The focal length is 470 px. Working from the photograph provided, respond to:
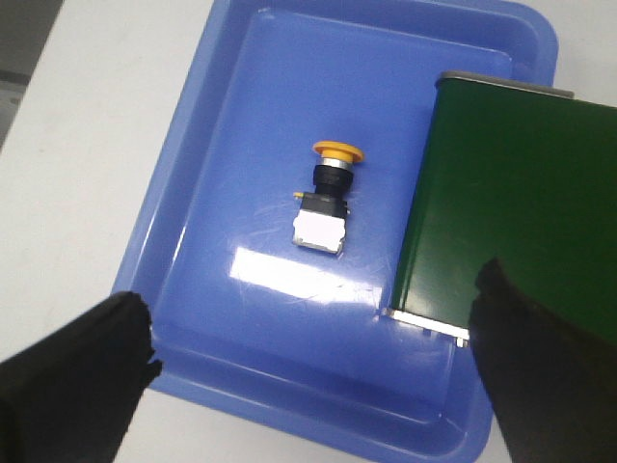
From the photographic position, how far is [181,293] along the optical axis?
35.1 cm

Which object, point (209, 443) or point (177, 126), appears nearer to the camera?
point (209, 443)

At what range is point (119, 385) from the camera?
0.306ft

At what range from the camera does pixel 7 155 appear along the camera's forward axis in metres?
0.39

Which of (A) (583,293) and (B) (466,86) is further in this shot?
(B) (466,86)

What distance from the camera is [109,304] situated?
97 millimetres

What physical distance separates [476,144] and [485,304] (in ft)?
0.66

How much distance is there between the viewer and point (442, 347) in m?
0.33

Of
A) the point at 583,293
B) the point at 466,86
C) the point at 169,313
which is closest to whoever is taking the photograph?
the point at 583,293

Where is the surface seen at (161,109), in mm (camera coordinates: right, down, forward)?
(-120, -82, 386)

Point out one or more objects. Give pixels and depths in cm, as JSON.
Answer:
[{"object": "belt", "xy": [511, 211], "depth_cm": 27.8}, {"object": "tray", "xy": [184, 203], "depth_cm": 36.2}, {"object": "button", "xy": [326, 207], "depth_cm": 32.5}]

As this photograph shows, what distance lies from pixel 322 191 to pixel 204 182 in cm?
9.9

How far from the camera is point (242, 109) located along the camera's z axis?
382 millimetres

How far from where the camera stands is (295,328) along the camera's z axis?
0.34 metres

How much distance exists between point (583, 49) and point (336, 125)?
0.650 feet

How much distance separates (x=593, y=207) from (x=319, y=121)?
197 millimetres

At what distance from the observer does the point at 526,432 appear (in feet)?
0.29

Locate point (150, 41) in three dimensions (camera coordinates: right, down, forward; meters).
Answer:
(-0.134, -0.142, 0.402)
